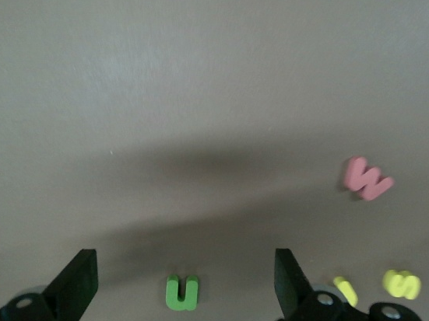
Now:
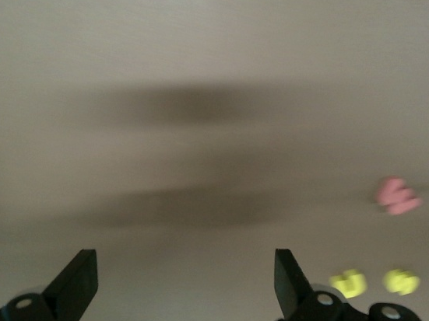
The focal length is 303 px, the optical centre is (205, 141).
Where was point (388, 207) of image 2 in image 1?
[361, 192]
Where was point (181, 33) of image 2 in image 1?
[95, 38]
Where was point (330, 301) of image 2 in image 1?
on the gripper
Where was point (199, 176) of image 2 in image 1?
[140, 188]
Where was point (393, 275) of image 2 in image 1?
[391, 276]
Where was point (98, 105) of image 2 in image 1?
[19, 124]
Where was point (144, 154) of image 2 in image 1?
[75, 171]
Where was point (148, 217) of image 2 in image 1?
[90, 243]
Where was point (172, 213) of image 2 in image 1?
[117, 235]
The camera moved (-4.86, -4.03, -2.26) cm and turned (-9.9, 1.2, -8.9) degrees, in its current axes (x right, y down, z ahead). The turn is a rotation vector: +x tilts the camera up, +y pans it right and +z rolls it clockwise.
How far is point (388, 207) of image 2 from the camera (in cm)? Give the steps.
Match in image 1: (361, 192)
Lens distortion: small
Corrected for the turn = (361, 192) rotated by (9.9, -1.2, 8.9) degrees = (345, 161)
Disparity in y = 161 - 207 = -46 px
Pixels from centre = 161 - 141 = 20 px
Depth = (focal length × move down - pixels from centre × move ahead) / disparity = (303 × (-4.03) - 20 × (-2.26)) / (-46) = (-1221.09 - (-45.2)) / (-46) = -1175.89 / (-46) = 25.6 cm
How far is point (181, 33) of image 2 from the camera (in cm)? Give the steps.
Match in image 1: (95, 38)
Lens distortion: small
Corrected for the turn = (95, 38) rotated by (9.9, -1.2, 8.9) degrees = (101, -44)
Disparity in x = 101 - 181 = -80 px
Pixels from centre = 101 - 205 = -104 px
Depth = (focal length × move right - pixels from centre × move ahead) / disparity = (303 × (-4.86) - (-104) × (-2.26)) / (-80) = (-1472.58 - 235.04) / (-80) = -1707.62 / (-80) = 21.3 cm
